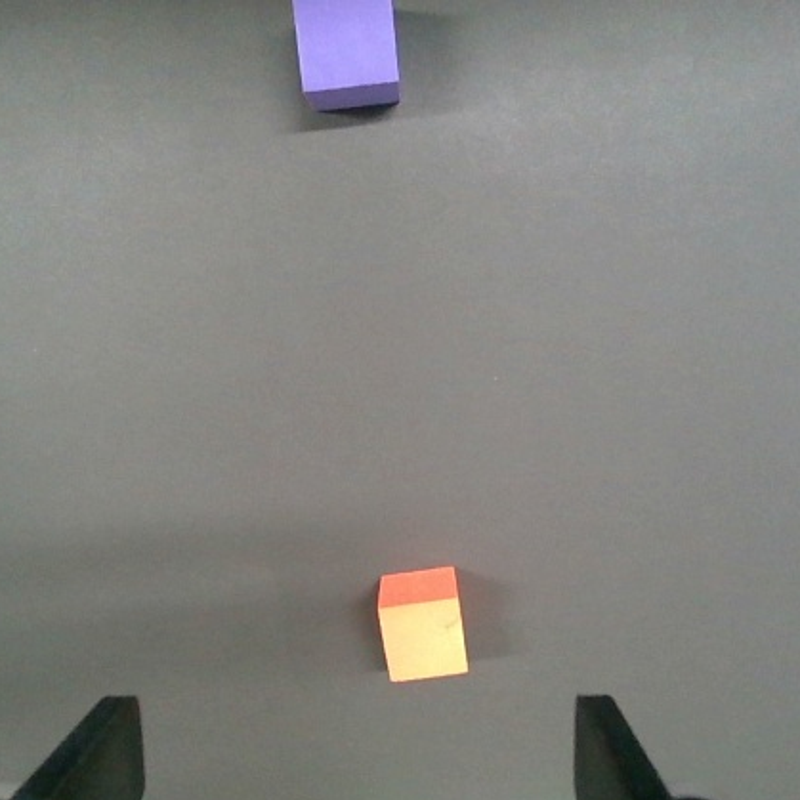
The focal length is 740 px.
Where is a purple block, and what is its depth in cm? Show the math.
Position in the image: (346, 37)
Edges: (300, 56), (395, 47)
Size in pixels = sqrt((395 - 300)^2 + (56 - 47)^2) = 95 px
True size ≈ 6.0 cm
Depth = focal length * true size / size in pixels = 740 * 6.0 / 95 = 46.7 cm
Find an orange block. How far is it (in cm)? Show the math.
Position in the image: (419, 602)
Edges: (414, 571), (428, 677)
Size in pixels = sqrt((428 - 414)^2 + (677 - 571)^2) = 107 px
True size ≈ 8.2 cm
Depth = focal length * true size / size in pixels = 740 * 8.2 / 107 = 56.7 cm
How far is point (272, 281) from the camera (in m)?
0.55
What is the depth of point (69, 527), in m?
0.60
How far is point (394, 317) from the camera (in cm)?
55.2
